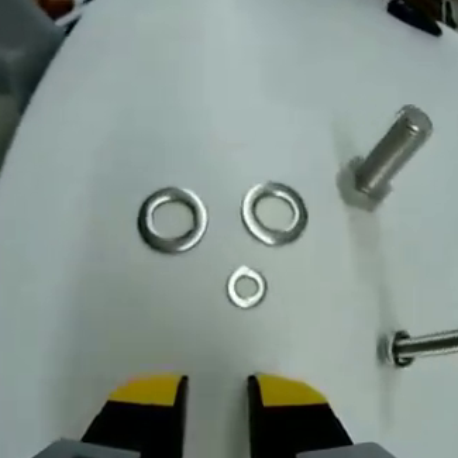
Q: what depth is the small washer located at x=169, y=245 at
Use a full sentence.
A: The depth at the small washer located at x=169, y=245 is 14.5cm.
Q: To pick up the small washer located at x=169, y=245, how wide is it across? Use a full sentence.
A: A grasp on the small washer located at x=169, y=245 requires a jaw opening of about 3.5cm.
